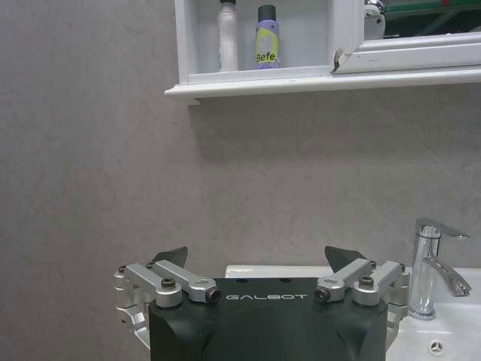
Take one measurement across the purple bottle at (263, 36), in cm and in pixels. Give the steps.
Actual span ≈ 4.0 cm
Edge pixels: (256, 37), (278, 36)
Span in the image = √((278 − 256)² + (37 − 36)²) = 22 px
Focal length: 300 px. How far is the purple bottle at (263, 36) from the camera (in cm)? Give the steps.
Depth = focal length × actual span ÷ span in the image = 300 × 4.0 ÷ 22 = 54.5 cm
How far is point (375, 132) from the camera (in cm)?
60.8
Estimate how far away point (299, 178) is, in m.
0.64
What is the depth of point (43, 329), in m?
0.79
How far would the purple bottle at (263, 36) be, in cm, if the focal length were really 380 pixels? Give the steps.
Depth = focal length × actual span ÷ span in the image = 380 × 4.0 ÷ 22 = 69.1 cm
